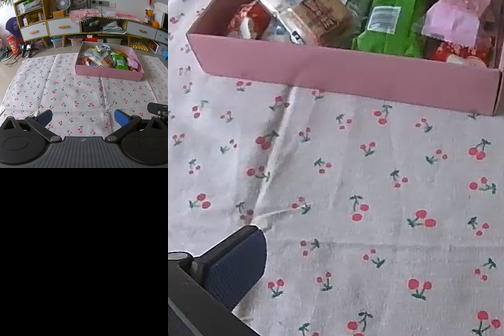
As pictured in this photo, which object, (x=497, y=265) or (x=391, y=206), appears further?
(x=391, y=206)

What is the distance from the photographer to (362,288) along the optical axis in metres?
0.254

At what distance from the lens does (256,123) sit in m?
0.335

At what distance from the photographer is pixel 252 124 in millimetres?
335

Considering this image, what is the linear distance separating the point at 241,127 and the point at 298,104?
4.7cm

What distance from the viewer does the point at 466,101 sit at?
30.4 cm

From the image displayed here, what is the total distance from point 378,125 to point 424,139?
3.6 centimetres

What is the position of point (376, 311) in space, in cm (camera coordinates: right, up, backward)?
(2.1, -8.1, -24.5)

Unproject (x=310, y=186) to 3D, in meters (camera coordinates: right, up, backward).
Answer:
(-0.017, -0.012, -0.300)

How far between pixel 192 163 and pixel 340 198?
0.383ft

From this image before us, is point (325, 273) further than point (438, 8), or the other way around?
point (438, 8)

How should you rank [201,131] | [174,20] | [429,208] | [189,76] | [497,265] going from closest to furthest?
1. [497,265]
2. [429,208]
3. [201,131]
4. [189,76]
5. [174,20]

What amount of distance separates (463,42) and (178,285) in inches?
10.50

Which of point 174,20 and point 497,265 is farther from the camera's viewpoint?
point 174,20

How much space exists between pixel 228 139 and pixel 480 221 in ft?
0.616

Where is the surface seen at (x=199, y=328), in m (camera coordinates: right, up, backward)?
(-0.023, -0.027, -0.070)

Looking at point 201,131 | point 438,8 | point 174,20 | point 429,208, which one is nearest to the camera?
point 429,208

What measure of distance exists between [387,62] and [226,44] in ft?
0.425

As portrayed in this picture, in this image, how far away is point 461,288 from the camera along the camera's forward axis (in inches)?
9.55

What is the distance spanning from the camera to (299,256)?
0.272m

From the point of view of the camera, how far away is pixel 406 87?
1.024ft

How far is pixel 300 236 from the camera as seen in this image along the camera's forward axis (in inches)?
11.02

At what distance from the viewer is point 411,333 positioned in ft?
0.767
